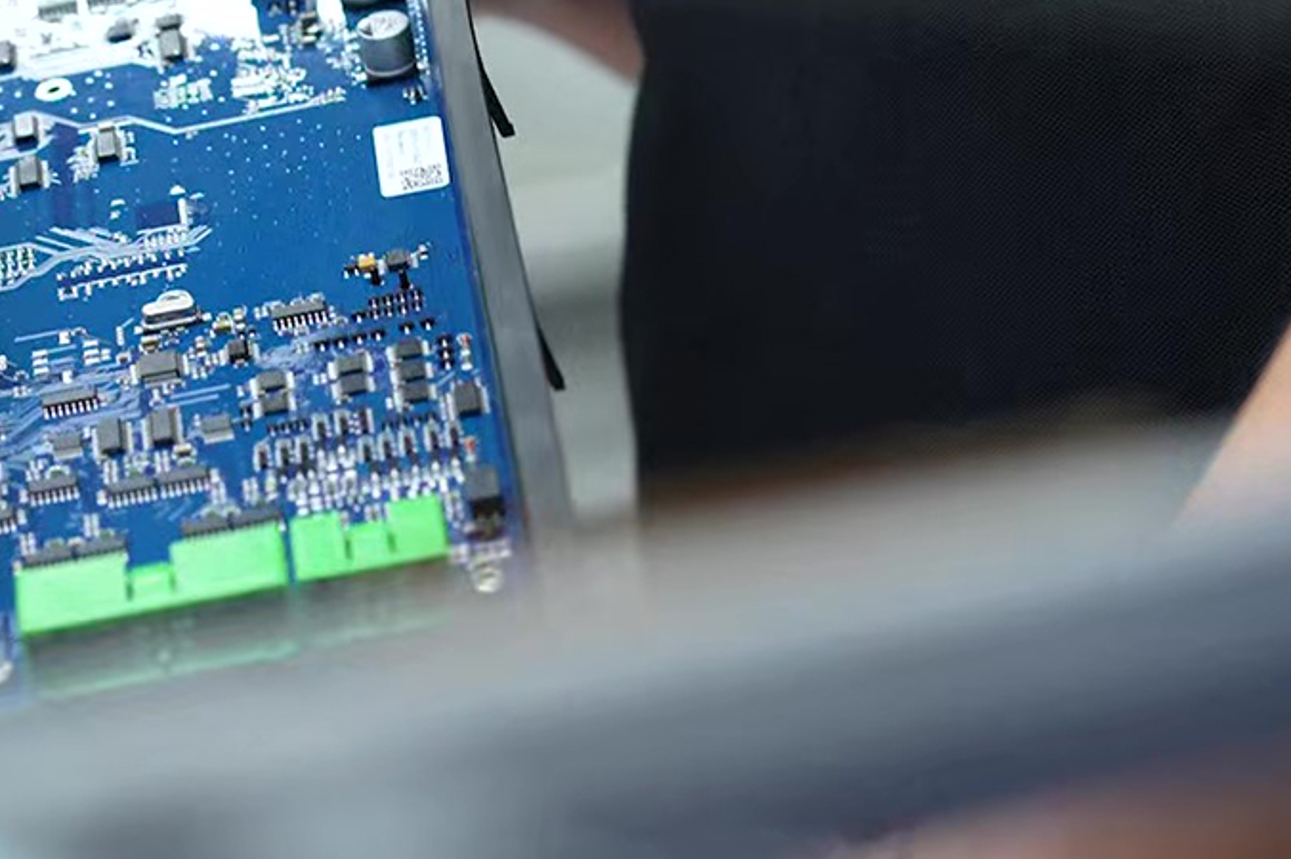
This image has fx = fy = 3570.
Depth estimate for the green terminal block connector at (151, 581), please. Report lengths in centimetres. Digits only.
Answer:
58.3
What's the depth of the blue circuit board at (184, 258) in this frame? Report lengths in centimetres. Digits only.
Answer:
63.2
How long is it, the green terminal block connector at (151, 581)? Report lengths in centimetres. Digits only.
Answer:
4.5
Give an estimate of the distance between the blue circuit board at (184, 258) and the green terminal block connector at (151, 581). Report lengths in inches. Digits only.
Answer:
2.8
